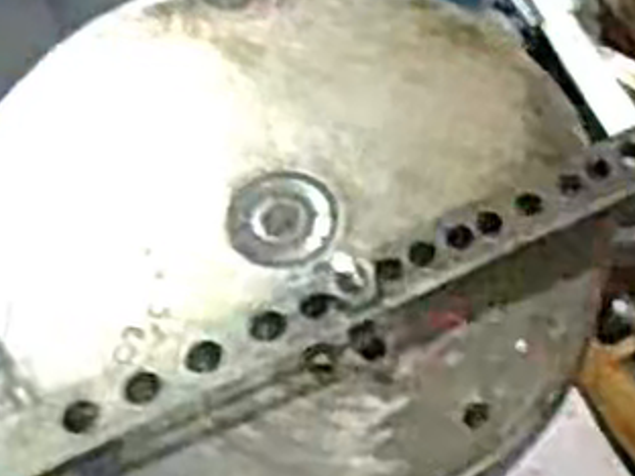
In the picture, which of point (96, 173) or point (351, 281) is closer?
point (351, 281)

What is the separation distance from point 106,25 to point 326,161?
0.288ft

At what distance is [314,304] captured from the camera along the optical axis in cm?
43.4

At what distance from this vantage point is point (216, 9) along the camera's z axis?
50.5 centimetres

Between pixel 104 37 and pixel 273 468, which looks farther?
pixel 104 37

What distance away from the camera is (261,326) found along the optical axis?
0.43 metres

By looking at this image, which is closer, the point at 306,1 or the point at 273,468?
the point at 273,468

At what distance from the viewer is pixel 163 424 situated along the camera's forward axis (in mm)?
428

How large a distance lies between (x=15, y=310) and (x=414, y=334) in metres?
0.12

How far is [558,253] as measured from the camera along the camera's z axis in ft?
1.44

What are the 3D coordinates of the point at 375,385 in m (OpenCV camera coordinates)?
(0.017, 0.042, 0.435)

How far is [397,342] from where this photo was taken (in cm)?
43.8

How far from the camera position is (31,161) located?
48.4 cm

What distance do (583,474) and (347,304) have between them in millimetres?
144

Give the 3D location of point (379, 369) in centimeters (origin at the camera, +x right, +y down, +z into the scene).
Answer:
(1.8, 3.7, 43.6)

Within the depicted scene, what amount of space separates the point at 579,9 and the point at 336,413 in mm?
256

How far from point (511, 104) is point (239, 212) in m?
0.09

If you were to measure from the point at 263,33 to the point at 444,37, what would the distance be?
5.9 cm

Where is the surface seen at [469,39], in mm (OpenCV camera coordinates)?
(49, -64, 489)

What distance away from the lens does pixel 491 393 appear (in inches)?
17.00

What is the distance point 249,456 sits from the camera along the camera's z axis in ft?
1.42
